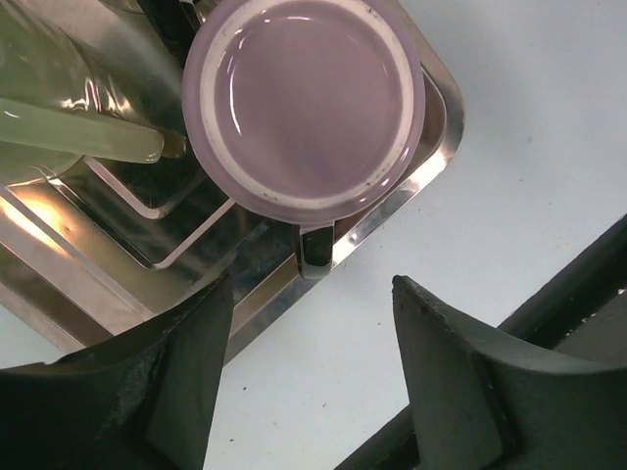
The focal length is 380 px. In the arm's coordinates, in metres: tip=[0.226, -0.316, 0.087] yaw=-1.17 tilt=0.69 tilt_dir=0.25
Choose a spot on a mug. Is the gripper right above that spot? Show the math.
Mug: pixel (304, 90)
Spot straight below the gripper: (305, 265)
Offset right in the image ≈ -0.003 m
Offset up in the image ≈ 0.070 m
Image right, in the arm's axes = (cos(yaw), sin(yaw)) = (cos(-1.17), sin(-1.17)) = (0.390, -0.921)
Image up, in the arm's axes = (-sin(yaw), cos(yaw)) = (0.921, 0.390)
Move = offset right × image right + offset up × image up = -0.003 × (0.390, -0.921) + 0.070 × (0.921, 0.390) = (0.063, 0.030) m
Target = tip + move = (0.226, -0.316) + (0.063, 0.030) = (0.289, -0.286) m
Distance to move = √(0.063² + 0.030²) = 0.070 m
Lined up (within 0.02 m)? 0.070 ≥ 0.02, so no
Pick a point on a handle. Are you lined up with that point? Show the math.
Handle: pixel (312, 242)
Spot straight below the gripper: (305, 265)
Offset right in the image ≈ 0.001 m
Offset up in the image ≈ 0.015 m
Image right, in the arm's axes = (cos(yaw), sin(yaw)) = (cos(-1.17), sin(-1.17)) = (0.390, -0.921)
Image up, in the arm's axes = (-sin(yaw), cos(yaw)) = (0.921, 0.390)
Move = offset right × image right + offset up × image up = 0.001 × (0.390, -0.921) + 0.015 × (0.921, 0.390) = (0.014, 0.005) m
Target = tip + move = (0.226, -0.316) + (0.014, 0.005) = (0.240, -0.311) m
Distance to move = √(0.014² + 0.005²) = 0.015 m
Lined up (within 0.02 m)? 0.015 < 0.02, so yes
